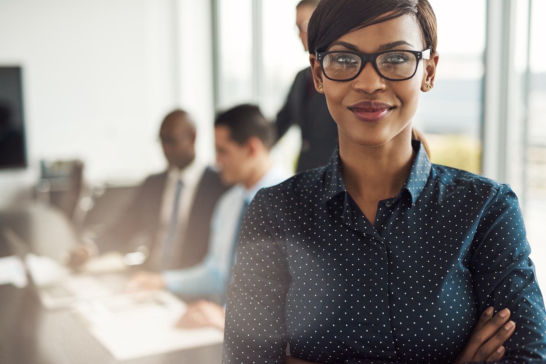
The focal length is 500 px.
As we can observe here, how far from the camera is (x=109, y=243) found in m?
3.25

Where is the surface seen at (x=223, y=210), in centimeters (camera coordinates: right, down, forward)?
(-23, 13, 235)

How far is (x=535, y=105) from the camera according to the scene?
235 centimetres

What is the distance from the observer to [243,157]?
7.45ft

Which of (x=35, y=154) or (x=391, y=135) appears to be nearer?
(x=391, y=135)

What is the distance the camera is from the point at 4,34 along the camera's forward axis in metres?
5.12

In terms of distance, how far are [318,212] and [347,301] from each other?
7.3 inches

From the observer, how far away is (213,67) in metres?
5.48

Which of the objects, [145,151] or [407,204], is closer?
[407,204]

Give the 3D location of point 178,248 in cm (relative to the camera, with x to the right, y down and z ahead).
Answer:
(-54, 38, 286)

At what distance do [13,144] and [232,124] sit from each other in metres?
3.83

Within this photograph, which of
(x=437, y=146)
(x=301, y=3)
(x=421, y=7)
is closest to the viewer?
(x=421, y=7)

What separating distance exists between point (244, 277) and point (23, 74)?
508cm

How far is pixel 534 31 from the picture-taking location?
230 centimetres

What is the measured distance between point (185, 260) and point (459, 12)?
6.42ft

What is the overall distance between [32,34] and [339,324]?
17.6ft

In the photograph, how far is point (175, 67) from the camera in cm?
587

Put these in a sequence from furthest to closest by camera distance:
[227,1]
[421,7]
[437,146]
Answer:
[227,1], [437,146], [421,7]

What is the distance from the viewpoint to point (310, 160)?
1.84 m

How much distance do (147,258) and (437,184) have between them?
2253mm

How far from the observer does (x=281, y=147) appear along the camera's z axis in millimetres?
4562

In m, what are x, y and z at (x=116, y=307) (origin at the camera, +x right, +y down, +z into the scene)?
(-0.62, 0.49, 1.97)

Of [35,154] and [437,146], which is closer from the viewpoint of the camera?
[437,146]
